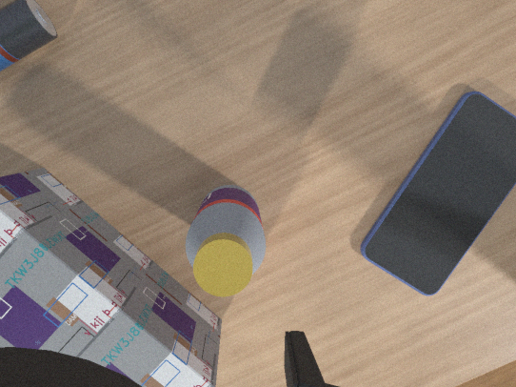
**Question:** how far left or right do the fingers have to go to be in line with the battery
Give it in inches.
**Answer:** 5.2 inches left

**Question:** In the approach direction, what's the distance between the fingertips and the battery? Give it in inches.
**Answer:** about 7.4 inches

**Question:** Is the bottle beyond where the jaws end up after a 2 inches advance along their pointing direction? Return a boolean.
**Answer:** true

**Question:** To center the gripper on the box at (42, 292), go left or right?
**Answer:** left

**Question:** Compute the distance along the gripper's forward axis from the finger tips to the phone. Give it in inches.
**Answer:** about 8.5 inches

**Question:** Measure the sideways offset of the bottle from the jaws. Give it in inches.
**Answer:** 0.9 inches right

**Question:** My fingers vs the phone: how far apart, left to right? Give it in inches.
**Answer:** 7.6 inches right

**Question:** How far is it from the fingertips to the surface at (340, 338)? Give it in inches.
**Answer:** about 10.8 inches

